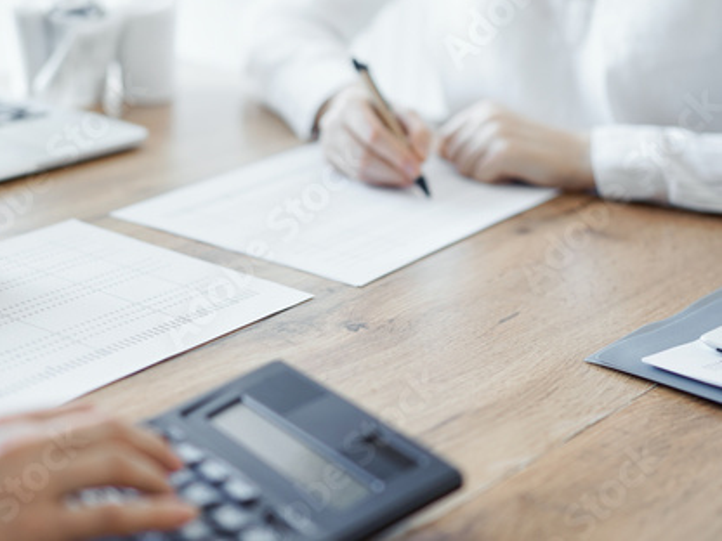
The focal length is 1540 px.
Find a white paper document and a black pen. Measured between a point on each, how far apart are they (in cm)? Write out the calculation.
White paper document: at (332, 215), depth: about 117.5 cm
Black pen: at (387, 115), depth: about 125.4 cm
Gap across the image: about 9.6 cm
Depth gap = 125.4 - 117.5 = 7.9 cm
Total distance = sqrt(gap across the image^2 + depth gap^2) = sqrt(9.6^2 + 7.9^2) = 12.4 cm
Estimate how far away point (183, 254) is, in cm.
110.2
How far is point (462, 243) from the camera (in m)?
1.131
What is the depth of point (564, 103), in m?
1.387
